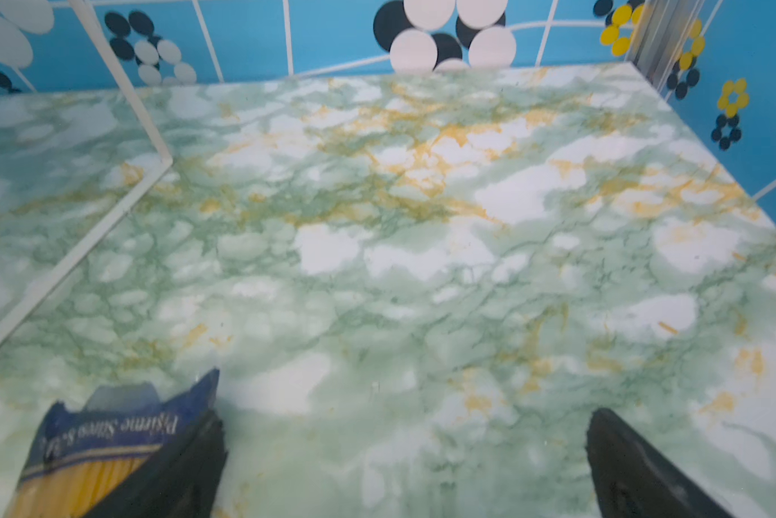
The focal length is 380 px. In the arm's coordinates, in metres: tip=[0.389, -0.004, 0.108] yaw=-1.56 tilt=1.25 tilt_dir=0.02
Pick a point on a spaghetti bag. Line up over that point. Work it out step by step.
Spaghetti bag: pixel (88, 449)
Where the gripper would land: (403, 507)
Gap right in the image: about -0.124 m
Gap up in the image: about 0.014 m
Image right, in the arm's axes = (cos(yaw), sin(yaw)) = (cos(-1.56), sin(-1.56)) = (0.011, -1.000)
Image up, in the arm's axes = (-sin(yaw), cos(yaw)) = (1.000, 0.011)
Move = gap right * image right + gap up * image up = -0.124 * (0.011, -1.000) + 0.014 * (1.000, 0.011) = (0.013, 0.124) m
Target = tip + move = (0.389, -0.004) + (0.013, 0.124) = (0.402, 0.120) m
Distance to move = sqrt(0.013^2 + 0.124^2) = 0.125 m
Lined up before moving (within 0.02 m)? 0.125 >= 0.02, so no
